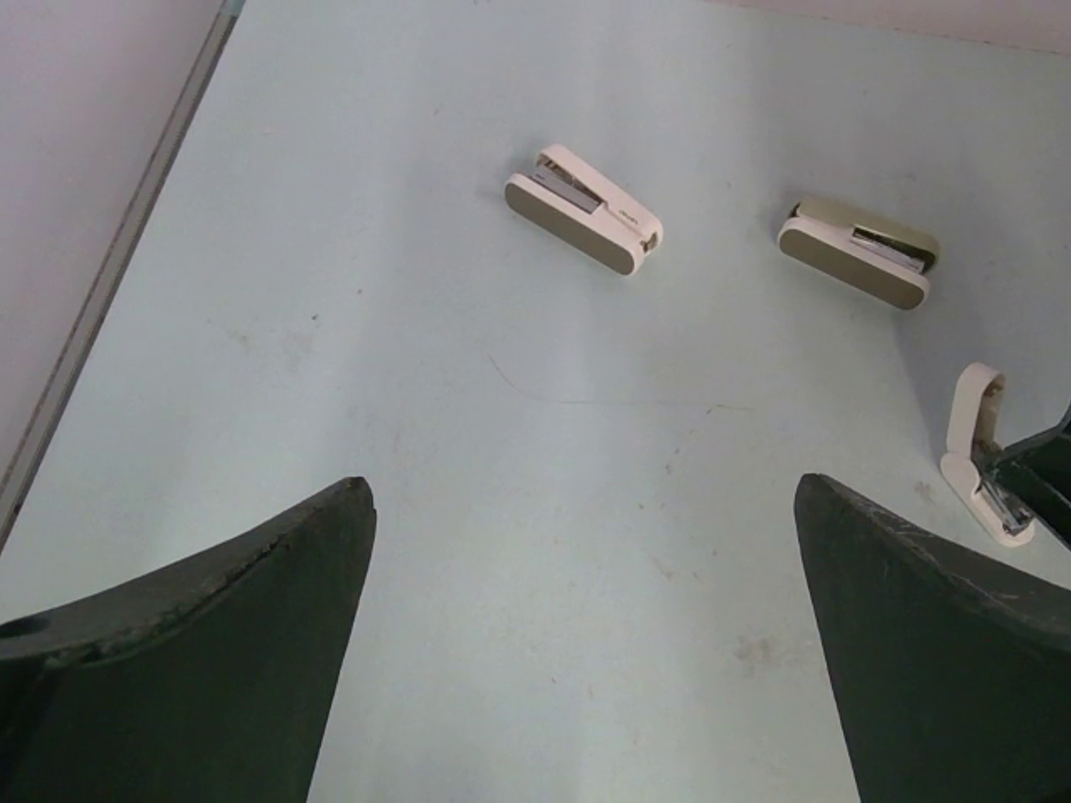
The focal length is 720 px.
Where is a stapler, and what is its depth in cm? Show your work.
Pixel: (568, 199)
Edge pixels: (563, 240), (607, 181)
Span in pixels = sqrt((607 - 563)^2 + (240 - 181)^2) = 74 px
Physical span ≈ 4.8 cm
Distance from the camera = focal length * physical span / span in pixels = 720 * 4.8 / 74 = 46.7 cm
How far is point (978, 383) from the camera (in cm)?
39.2
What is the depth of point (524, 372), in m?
0.439
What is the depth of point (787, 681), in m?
0.376
